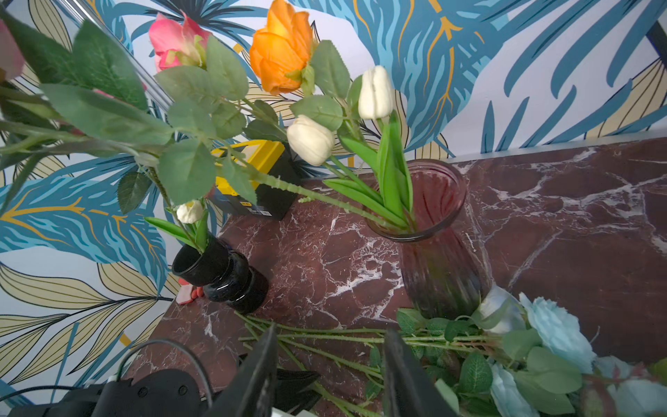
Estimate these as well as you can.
> How far forward of the tool tip is the blue flowers, along the tool axis? No need to be exact. Write numbers in words.
nine centimetres
> The glossy black vase: nearer than 20 centimetres to the end effector's fingertips?
no
